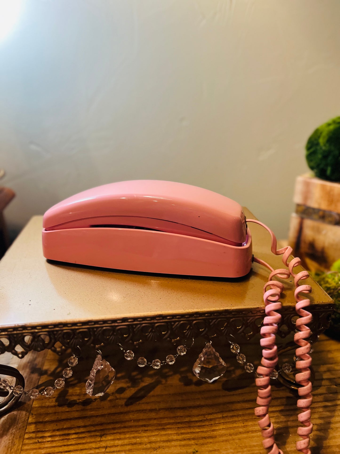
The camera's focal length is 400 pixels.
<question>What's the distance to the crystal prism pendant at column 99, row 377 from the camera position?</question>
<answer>362 millimetres.</answer>
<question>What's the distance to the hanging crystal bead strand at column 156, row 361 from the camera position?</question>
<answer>368 millimetres.</answer>
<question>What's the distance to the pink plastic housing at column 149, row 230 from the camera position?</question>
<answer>362 millimetres.</answer>
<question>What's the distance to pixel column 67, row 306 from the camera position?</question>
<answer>334 millimetres.</answer>
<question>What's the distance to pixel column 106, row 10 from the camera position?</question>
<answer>510 millimetres.</answer>
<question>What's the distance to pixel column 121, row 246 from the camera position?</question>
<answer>370 millimetres.</answer>
